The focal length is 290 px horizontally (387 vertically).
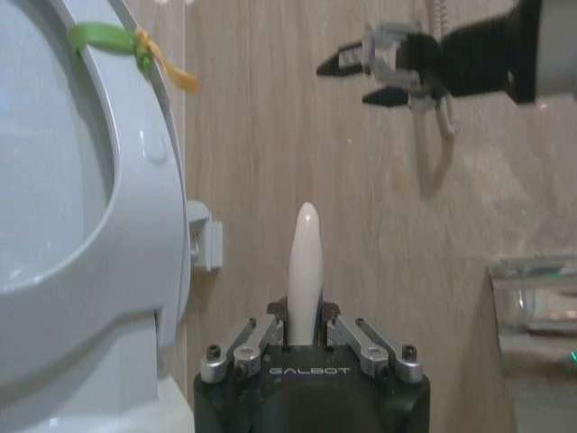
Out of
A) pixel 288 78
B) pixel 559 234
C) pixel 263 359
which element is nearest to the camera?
pixel 263 359

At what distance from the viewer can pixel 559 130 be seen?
434 mm

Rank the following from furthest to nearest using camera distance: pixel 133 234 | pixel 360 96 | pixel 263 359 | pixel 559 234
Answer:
pixel 360 96 → pixel 559 234 → pixel 133 234 → pixel 263 359

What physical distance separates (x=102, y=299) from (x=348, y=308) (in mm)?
433

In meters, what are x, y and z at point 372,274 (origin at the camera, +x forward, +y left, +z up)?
(0.573, -0.162, -0.076)

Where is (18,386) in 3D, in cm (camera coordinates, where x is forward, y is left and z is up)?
(26.6, 24.4, -11.0)

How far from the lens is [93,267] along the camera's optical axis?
0.302 metres

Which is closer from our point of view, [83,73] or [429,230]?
[83,73]

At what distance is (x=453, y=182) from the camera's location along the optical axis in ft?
1.659

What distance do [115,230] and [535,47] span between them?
416mm

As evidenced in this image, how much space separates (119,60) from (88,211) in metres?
0.162

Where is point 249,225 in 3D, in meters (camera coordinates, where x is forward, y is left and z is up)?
(0.741, 0.102, -0.005)

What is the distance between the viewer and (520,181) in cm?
45.6

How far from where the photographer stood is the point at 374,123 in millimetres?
583

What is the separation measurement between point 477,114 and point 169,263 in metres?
0.517

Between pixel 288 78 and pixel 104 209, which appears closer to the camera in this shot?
pixel 104 209

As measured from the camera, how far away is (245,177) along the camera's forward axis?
0.756 metres

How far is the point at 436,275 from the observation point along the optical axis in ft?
1.684

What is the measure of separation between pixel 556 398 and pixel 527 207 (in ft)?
0.670

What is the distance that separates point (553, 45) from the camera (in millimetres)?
229

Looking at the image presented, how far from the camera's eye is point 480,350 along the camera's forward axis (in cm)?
47.4

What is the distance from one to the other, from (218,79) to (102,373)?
0.660 meters
